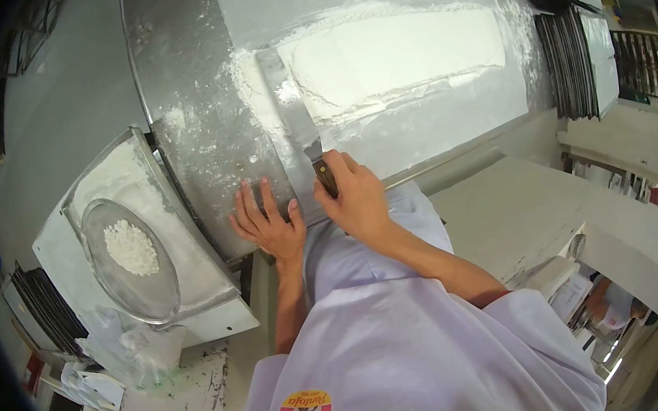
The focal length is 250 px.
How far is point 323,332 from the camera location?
0.29 metres

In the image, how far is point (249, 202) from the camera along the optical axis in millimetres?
351

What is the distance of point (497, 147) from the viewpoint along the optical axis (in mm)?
1154

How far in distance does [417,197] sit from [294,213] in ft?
1.09

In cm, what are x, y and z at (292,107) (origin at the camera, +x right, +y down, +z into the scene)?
(-5.4, -14.1, 33.2)

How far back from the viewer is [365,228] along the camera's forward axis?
0.993 ft

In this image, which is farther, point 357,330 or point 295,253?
point 295,253

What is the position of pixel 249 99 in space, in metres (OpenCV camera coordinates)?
(-0.123, -0.159, 0.332)

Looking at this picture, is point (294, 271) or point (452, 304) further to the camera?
point (294, 271)

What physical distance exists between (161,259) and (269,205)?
0.25m

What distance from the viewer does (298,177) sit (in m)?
0.39

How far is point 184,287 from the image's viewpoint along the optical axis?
0.39 m

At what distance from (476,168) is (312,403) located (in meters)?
1.53

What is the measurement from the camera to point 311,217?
423mm

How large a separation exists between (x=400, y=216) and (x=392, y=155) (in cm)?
13.8

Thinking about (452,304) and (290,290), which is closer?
(452,304)

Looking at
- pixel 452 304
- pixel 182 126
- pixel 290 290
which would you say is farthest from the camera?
pixel 290 290

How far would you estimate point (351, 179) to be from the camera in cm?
29.2

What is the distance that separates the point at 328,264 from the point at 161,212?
30.9 cm

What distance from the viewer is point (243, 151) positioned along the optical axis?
36.2 centimetres

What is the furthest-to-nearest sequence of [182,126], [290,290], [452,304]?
[290,290] > [182,126] > [452,304]

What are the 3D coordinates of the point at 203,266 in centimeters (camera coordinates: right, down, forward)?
(-22.6, 11.2, 38.9)

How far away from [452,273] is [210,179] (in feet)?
1.28
